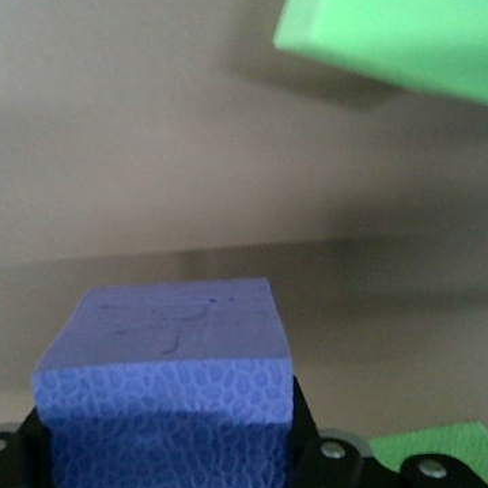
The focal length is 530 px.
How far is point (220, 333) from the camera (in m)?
0.131
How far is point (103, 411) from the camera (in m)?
0.119
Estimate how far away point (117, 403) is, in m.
0.118
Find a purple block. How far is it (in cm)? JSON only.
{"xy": [162, 385], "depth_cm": 11.7}
